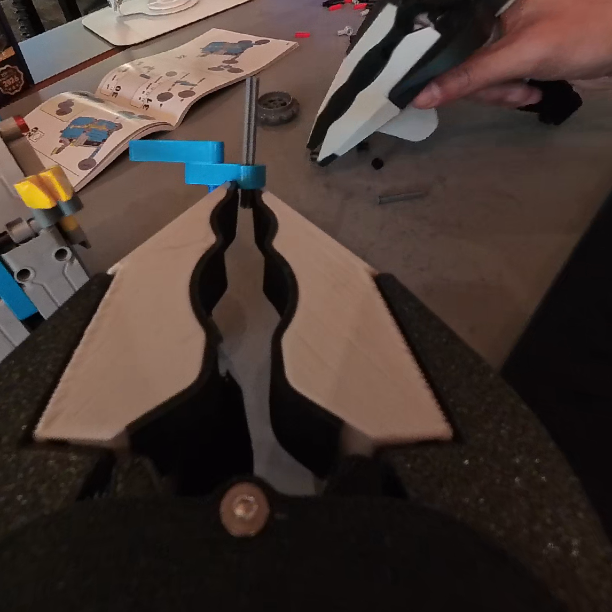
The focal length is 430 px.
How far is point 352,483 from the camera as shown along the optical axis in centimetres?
6.4

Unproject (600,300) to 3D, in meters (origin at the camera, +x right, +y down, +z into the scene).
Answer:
(0.125, -0.007, 0.210)

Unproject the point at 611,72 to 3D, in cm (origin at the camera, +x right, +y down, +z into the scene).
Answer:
(16.7, -13.3, 24.4)

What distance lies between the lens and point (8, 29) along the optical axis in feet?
1.163

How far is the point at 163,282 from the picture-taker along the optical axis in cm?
8.9

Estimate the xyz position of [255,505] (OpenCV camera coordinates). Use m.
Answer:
(-0.007, 0.023, 0.058)

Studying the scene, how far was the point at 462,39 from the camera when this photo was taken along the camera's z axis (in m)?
0.210

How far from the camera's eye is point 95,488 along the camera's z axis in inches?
2.39

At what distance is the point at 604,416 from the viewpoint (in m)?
0.181

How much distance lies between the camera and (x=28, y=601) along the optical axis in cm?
4.7

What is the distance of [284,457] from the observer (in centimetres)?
19.4

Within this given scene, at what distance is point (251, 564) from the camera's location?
53mm
